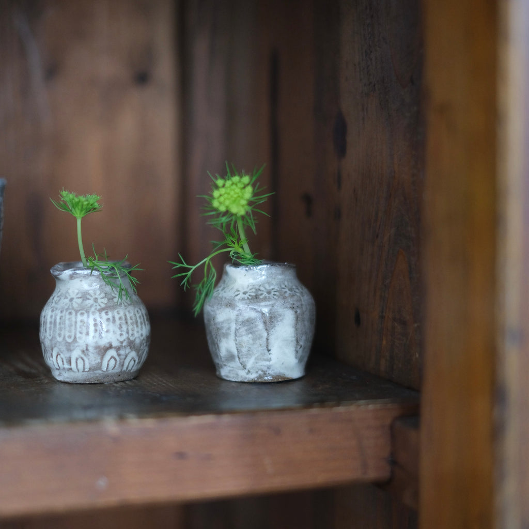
### What depth would a depth sensor at the camera report for the patterned ceramic vase at column 92, row 328?
Maybe 432 millimetres.

### Now determine: the spot at column 397, row 6 or the spot at column 441, row 355, which is farther from the camera?
The spot at column 397, row 6, it's more distant.

### how far away is the feathery green foliage at column 232, row 226 from the camera in this shot
That's 472 millimetres.

### what is distance of the spot at column 252, row 351 to the camera
Roughly 434 millimetres from the viewpoint.

